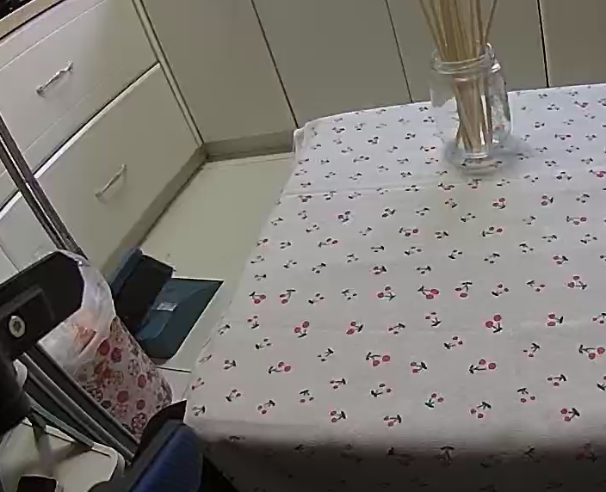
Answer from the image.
Along the camera's optical axis, how much farther is pixel (318, 63) than pixel (15, 87)?
[A] 30 cm
[B] 46 cm
-> [A]
What's the length of the vector from pixel (304, 70) to pixel (354, 105)?
[A] 5 cm
[B] 9 cm
[C] 18 cm
-> [C]
Is distance camera to pixel (260, 300) smaller than 80 cm?
[A] No
[B] Yes
-> [B]
